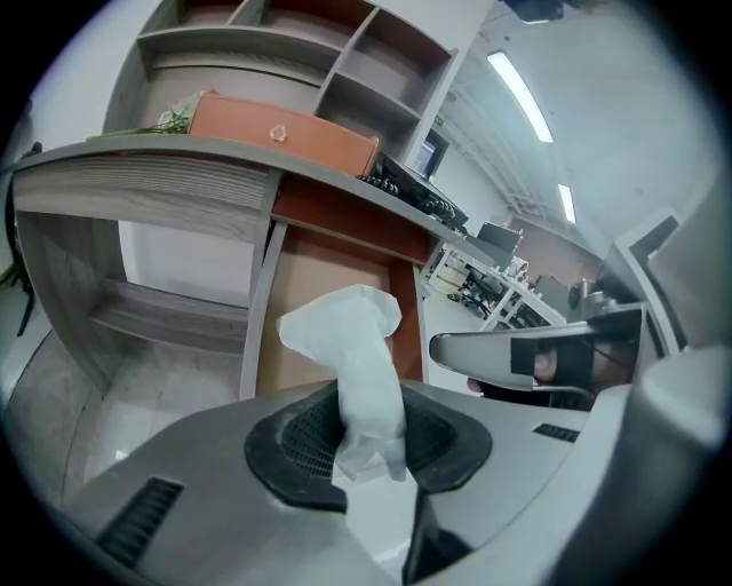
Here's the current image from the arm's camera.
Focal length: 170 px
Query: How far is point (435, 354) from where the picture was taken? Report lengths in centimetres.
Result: 11.6 cm.
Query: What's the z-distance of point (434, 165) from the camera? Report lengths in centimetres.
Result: 290.4 cm.
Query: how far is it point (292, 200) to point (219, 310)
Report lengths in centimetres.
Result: 47.5 cm.
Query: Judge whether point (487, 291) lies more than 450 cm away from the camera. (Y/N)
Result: N.
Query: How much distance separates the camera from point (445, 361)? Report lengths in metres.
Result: 0.108 m.
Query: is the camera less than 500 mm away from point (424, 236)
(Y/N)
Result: Y.
